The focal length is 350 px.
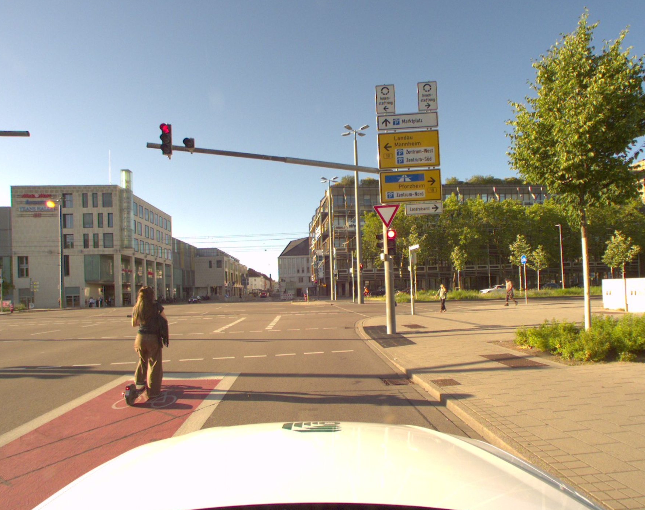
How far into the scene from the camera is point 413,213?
1142 cm

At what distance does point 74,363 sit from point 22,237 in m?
69.0

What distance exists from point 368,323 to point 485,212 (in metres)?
49.5

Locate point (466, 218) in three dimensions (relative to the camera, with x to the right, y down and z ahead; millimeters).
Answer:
(25536, -6089, 65415)

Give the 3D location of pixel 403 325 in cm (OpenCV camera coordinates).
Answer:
(307, 268, 1346)

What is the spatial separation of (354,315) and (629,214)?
221 feet

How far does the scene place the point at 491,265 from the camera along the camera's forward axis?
6983 cm

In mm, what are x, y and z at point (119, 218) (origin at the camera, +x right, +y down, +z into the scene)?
(-35932, -6280, 61946)

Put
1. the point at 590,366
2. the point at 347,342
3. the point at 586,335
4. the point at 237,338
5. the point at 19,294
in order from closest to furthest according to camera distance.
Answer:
the point at 590,366 < the point at 586,335 < the point at 347,342 < the point at 237,338 < the point at 19,294

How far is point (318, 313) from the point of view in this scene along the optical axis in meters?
20.7

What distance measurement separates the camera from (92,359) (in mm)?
7632

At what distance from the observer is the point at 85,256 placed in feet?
195

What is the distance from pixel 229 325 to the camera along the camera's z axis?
583 inches

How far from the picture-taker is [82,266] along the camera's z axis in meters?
59.3

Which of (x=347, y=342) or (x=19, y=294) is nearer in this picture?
(x=347, y=342)

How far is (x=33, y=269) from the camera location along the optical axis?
5823 centimetres

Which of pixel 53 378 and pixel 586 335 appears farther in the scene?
pixel 586 335

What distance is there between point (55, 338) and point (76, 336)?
0.67m

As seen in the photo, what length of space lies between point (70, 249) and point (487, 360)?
70264mm

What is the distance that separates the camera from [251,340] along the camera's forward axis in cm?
1024

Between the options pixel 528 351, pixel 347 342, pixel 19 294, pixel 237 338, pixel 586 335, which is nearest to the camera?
pixel 586 335

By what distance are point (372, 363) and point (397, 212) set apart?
606 centimetres

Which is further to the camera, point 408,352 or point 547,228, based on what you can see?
point 547,228
